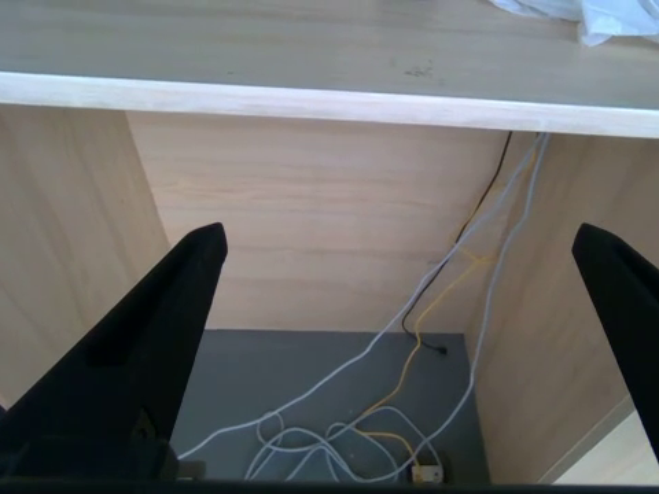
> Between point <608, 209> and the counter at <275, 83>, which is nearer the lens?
the counter at <275, 83>
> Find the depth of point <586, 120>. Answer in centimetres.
roughly 27.4 cm
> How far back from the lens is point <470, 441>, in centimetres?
roughly 108.5 cm
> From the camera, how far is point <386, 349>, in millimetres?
roughly 1241 mm
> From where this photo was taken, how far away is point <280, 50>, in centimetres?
roughly 30.8 cm
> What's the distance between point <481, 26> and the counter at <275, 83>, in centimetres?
roughly 17.8 cm
